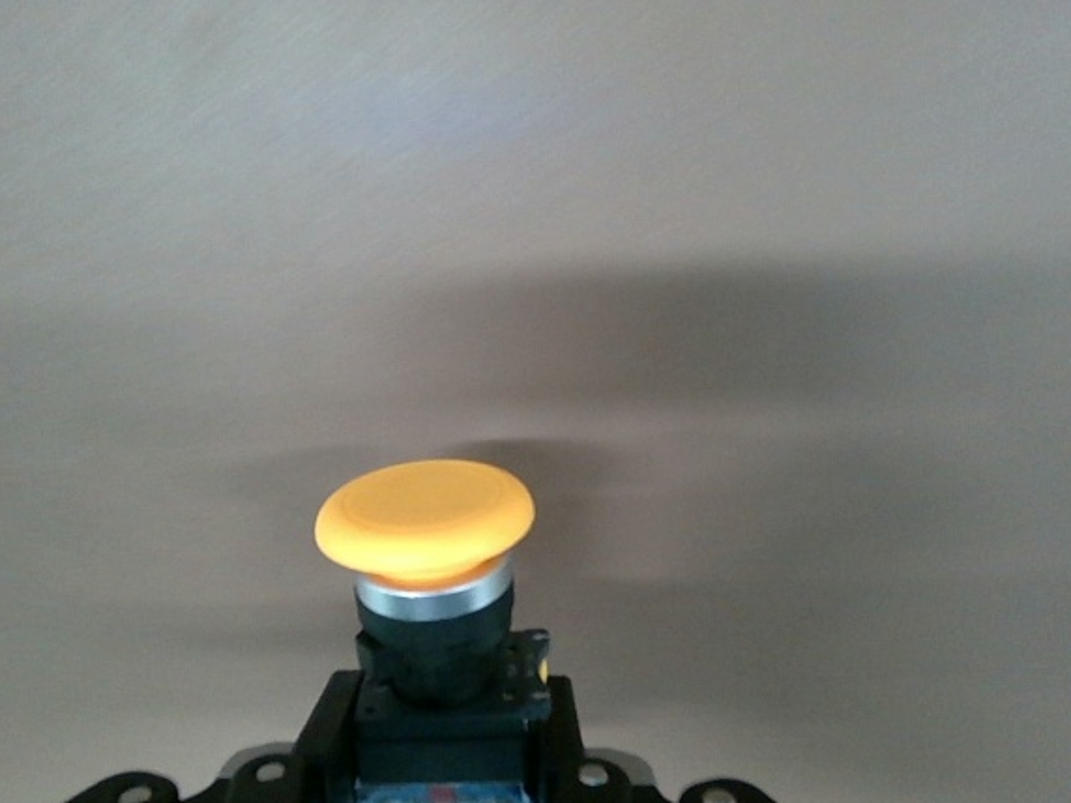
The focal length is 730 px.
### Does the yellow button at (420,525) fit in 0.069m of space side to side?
Yes

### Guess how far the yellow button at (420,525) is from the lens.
Approximately 122mm

